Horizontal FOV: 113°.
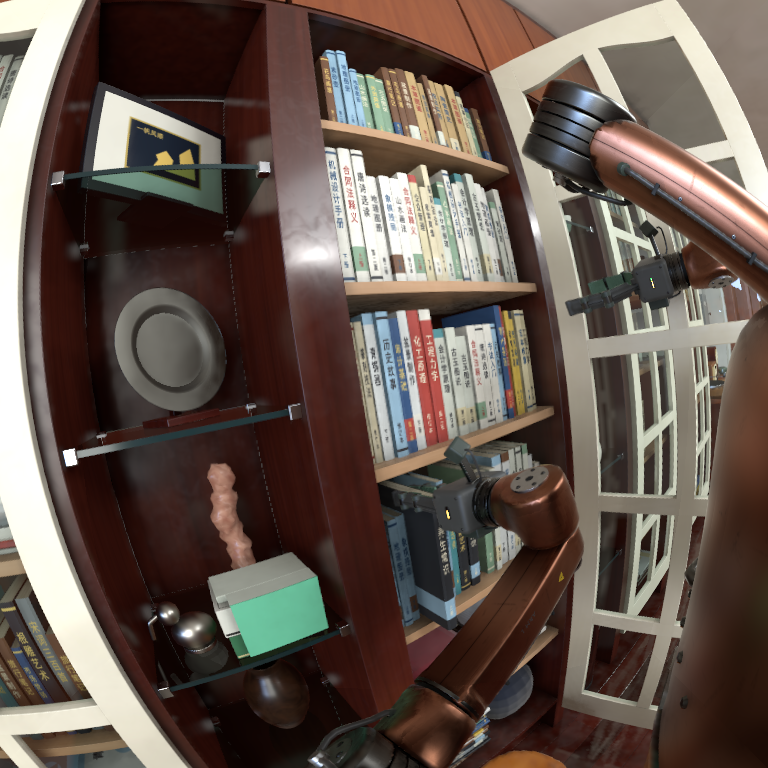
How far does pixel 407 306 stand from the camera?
2.594ft

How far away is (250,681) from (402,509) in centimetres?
50.1

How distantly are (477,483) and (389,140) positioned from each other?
604 millimetres

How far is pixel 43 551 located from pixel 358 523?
0.422 metres

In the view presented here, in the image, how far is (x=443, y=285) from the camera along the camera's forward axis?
665 mm

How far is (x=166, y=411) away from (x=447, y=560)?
0.585 metres

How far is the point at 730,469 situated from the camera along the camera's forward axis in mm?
109

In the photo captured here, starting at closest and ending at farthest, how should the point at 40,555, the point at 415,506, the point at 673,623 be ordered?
the point at 40,555 < the point at 415,506 < the point at 673,623

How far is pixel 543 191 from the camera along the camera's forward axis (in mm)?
749

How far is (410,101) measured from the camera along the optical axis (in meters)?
0.693

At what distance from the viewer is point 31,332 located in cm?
31.0

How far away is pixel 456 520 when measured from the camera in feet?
1.521

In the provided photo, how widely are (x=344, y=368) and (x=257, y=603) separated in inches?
13.96

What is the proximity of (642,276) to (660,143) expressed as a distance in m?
0.316

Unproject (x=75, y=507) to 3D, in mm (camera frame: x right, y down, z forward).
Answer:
(-362, 145, 338)

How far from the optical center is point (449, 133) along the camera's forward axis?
2.478 feet

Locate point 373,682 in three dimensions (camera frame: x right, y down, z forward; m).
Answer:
(-0.018, 0.511, 0.527)

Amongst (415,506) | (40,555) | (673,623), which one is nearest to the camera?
(40,555)

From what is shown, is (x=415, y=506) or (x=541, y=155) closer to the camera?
(x=541, y=155)

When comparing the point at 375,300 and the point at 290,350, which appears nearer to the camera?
the point at 290,350

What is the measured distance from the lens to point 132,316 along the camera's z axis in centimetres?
49.8

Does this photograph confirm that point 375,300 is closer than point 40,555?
No

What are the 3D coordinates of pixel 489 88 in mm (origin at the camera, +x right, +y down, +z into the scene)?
(273, -764, 775)
